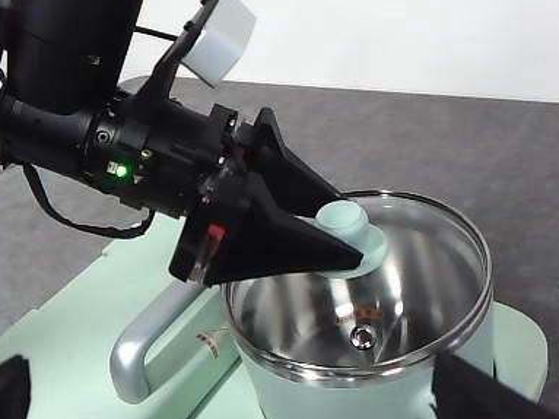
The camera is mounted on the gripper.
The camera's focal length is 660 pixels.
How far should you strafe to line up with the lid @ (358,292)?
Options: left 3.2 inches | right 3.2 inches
right 3.2 inches
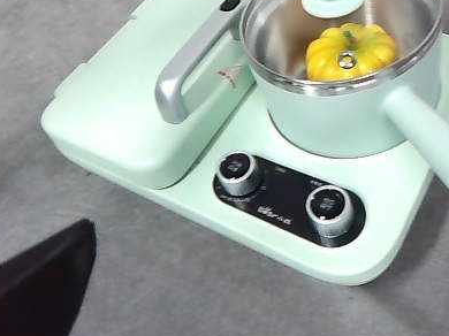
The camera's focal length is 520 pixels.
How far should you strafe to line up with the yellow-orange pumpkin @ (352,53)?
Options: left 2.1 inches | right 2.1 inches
right 2.1 inches
